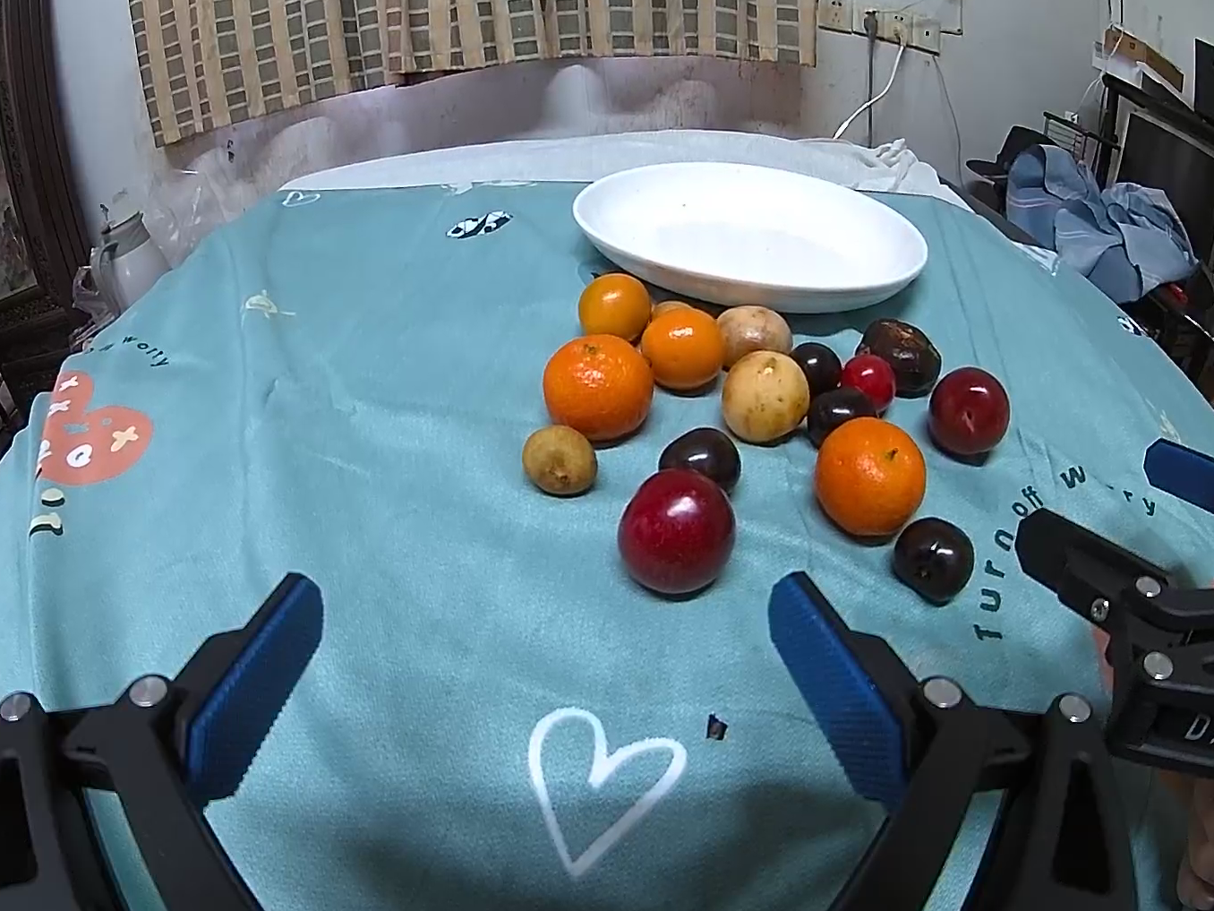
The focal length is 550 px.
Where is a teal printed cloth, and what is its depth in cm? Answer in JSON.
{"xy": [491, 761], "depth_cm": 13.2}
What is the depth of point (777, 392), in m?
0.21
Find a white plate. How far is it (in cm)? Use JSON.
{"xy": [720, 232], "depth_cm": 38.7}
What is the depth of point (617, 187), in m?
0.42
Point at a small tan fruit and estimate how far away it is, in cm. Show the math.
Pixel: (560, 462)
Edges: (522, 460), (595, 460)
Span in pixels = 595 - 522 = 73 px
Actual span ~ 2.7 cm
Depth = focal length * actual span / span in pixels = 550 * 2.7 / 73 = 20.3 cm
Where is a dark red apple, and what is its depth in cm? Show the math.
Pixel: (675, 531)
Edges: (645, 586), (709, 479)
Span in pixels = sqrt((709 - 645)**2 + (586 - 479)**2) = 125 px
Actual span ~ 3.9 cm
Depth = focal length * actual span / span in pixels = 550 * 3.9 / 125 = 17.2 cm
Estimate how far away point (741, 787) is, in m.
0.12
